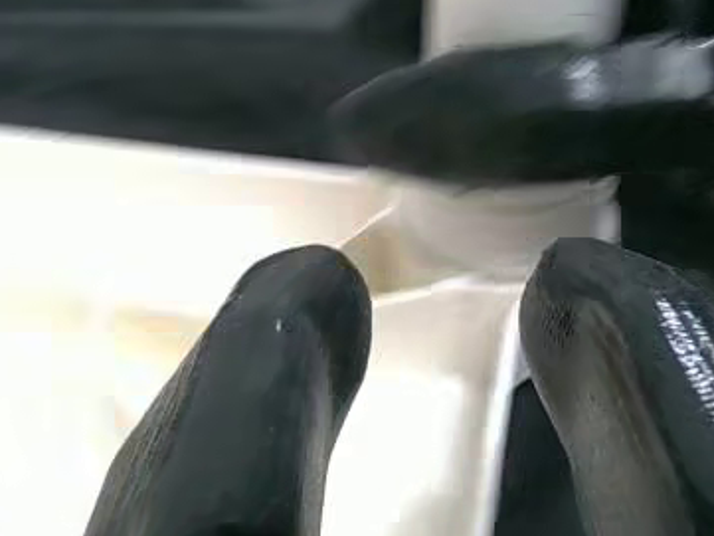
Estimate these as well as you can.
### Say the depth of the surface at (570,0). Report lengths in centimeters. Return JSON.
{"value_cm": 15.0}

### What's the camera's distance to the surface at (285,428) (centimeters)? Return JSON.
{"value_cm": 6.4}

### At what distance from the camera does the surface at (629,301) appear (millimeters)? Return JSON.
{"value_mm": 71}

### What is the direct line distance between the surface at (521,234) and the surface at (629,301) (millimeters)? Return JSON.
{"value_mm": 104}

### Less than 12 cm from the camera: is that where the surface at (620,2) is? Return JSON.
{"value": false}

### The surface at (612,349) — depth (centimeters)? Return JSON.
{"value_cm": 7.0}

